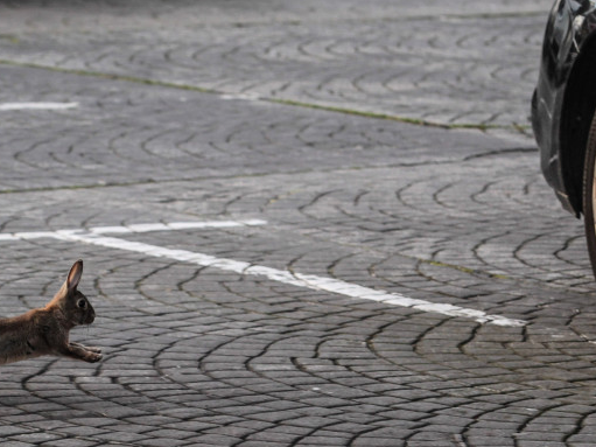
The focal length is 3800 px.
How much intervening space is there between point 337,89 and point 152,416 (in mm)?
12483

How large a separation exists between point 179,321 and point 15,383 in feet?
4.72

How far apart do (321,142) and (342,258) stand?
200 inches

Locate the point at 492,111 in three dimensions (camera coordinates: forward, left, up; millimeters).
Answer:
(21740, -1112, 639)

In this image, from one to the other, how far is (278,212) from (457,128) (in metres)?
4.40

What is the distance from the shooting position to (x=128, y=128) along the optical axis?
20352 mm

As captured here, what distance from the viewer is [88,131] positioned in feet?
66.2

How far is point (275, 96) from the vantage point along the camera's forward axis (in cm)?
2247

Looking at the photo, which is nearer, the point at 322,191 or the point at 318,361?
the point at 318,361

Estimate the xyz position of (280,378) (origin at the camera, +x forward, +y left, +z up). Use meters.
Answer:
(11.40, 0.05, -0.46)

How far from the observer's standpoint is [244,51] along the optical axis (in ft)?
84.5

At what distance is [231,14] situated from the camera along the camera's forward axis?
96.2 feet

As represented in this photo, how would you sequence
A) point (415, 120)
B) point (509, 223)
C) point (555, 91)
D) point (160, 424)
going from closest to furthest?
point (160, 424)
point (555, 91)
point (509, 223)
point (415, 120)

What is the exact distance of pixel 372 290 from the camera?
44.9ft

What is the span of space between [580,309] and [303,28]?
14.9 m

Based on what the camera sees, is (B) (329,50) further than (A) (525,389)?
Yes

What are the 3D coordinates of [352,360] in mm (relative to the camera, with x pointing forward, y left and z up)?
(11829, -170, -424)

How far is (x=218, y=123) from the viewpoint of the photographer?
20.8 meters

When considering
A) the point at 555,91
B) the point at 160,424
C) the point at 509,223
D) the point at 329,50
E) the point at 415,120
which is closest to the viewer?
the point at 160,424

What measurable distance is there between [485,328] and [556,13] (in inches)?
56.2

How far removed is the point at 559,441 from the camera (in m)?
10.1

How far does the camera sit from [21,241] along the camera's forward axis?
1520 cm
